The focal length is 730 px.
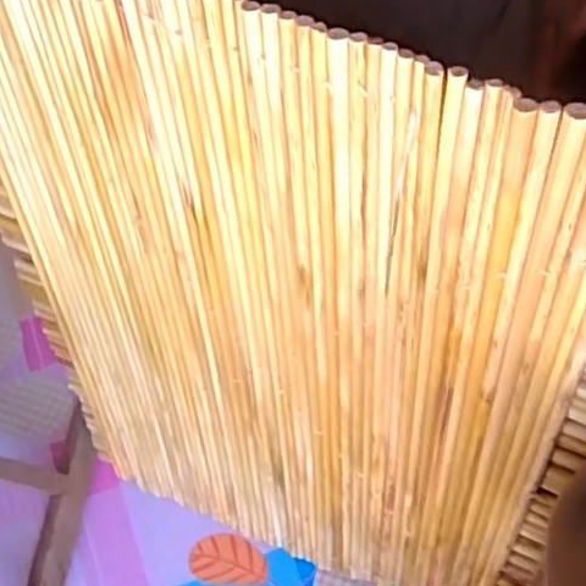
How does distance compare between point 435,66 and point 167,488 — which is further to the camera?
point 167,488

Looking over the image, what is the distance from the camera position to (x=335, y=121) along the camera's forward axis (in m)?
0.323

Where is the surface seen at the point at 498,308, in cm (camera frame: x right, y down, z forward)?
(9.6, 0.9, 34.1)

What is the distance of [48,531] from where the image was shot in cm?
67.5

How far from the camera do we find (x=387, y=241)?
353 millimetres

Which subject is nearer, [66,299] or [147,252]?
[147,252]

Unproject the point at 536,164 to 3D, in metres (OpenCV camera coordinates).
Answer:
(0.092, -0.047, 0.282)

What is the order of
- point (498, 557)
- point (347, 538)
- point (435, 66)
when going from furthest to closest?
point (347, 538) > point (498, 557) > point (435, 66)

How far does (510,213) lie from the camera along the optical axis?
30.4 cm

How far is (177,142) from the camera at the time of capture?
38.8 centimetres

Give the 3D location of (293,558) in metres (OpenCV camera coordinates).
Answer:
(0.002, 0.252, 0.663)

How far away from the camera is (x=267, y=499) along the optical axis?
2.002 feet

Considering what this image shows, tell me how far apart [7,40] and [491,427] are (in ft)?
1.082

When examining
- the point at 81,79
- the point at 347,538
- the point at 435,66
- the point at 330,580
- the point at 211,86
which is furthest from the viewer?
the point at 330,580

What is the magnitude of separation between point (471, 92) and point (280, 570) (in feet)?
1.691

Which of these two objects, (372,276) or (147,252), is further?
(147,252)

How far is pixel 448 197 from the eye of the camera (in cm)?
31.6

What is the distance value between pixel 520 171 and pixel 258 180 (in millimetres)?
135

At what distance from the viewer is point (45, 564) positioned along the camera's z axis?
65.5 centimetres

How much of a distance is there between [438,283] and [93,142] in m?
0.207

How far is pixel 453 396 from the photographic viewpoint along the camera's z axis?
1.327 ft

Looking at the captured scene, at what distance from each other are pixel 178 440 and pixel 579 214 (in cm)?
41.8

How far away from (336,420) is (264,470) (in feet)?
0.402
